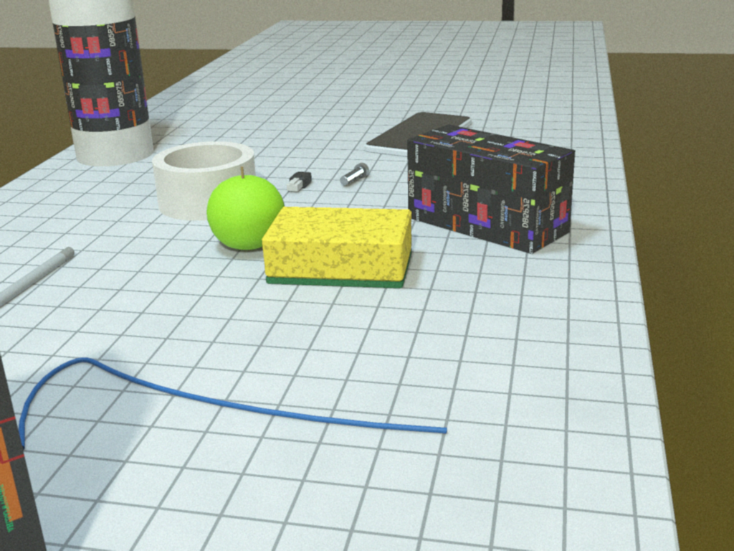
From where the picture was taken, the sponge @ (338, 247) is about seventy centimetres away.
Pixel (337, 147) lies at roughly one hundred six centimetres from the camera.
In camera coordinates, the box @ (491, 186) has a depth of seventy-seven centimetres.
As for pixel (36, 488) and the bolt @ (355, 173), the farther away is the bolt @ (355, 173).
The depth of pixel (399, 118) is one hundred sixteen centimetres.
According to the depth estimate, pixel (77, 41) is ninety-six centimetres from the camera.
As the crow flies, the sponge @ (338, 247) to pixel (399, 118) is fifty centimetres.
